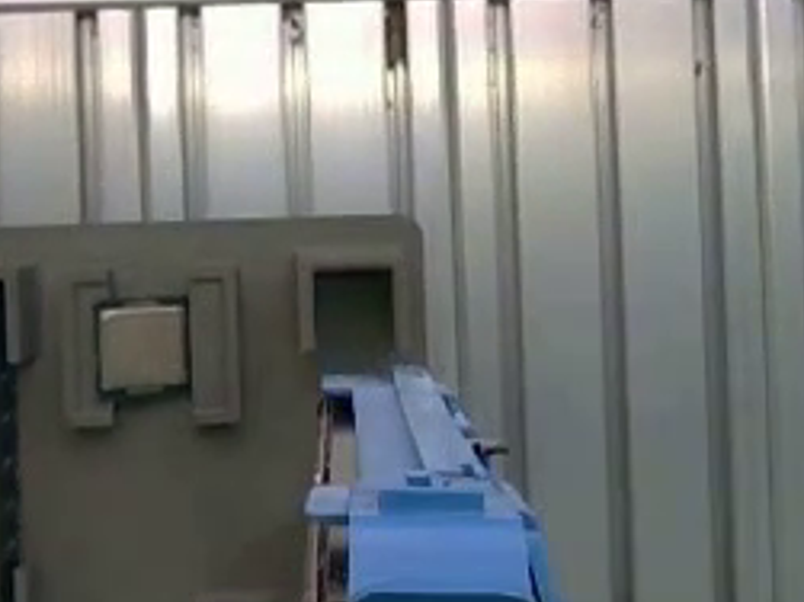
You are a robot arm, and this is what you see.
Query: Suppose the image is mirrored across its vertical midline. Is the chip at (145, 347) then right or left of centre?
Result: right
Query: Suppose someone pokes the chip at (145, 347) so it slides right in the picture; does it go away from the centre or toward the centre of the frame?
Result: toward the centre
